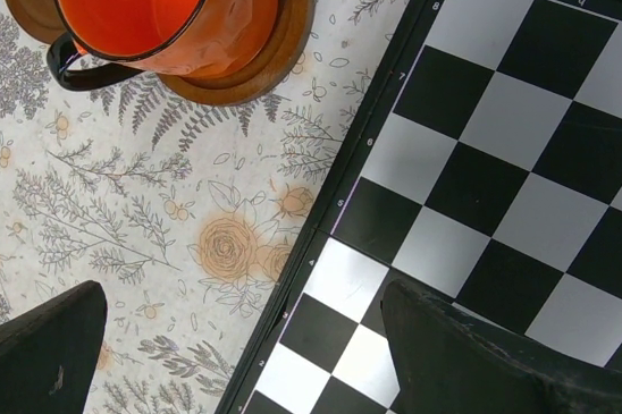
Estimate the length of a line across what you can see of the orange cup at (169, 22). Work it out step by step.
Physical size ~ 10.7 cm
Edge pixels: (64, 22), (275, 22)
Size in the image = 275 - 64 = 211 px
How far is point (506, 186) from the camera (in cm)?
23.3
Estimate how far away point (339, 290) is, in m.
0.27
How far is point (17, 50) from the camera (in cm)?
35.9
